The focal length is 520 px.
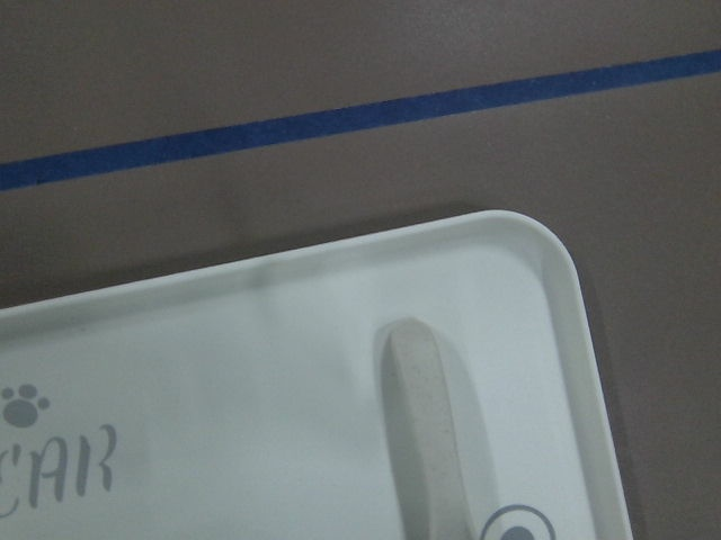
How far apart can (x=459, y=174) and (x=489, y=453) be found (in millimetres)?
113

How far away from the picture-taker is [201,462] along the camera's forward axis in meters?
0.20

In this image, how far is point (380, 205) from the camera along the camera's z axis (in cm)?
21.0

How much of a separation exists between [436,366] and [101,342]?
127 mm

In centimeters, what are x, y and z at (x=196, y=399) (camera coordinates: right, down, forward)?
(-6.2, 4.8, 19.7)

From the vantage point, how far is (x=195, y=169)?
0.20 metres

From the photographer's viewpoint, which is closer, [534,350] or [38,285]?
[38,285]

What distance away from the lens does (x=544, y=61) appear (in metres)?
0.22

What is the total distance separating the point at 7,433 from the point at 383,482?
0.14 m

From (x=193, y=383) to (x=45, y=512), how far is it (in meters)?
0.07

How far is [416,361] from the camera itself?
0.677ft

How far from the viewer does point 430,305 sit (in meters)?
0.21

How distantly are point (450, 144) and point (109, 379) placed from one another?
0.16 metres

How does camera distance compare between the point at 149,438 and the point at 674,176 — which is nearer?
the point at 149,438

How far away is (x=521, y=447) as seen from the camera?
8.33 inches

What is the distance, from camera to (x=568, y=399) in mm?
215

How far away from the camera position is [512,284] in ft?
0.70

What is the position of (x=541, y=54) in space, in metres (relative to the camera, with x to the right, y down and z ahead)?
(0.076, -0.092, 0.220)

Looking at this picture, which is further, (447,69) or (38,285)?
(447,69)

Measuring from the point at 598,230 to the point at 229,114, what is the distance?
158 millimetres

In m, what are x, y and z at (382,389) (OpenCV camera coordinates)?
(0.008, 0.046, 0.205)
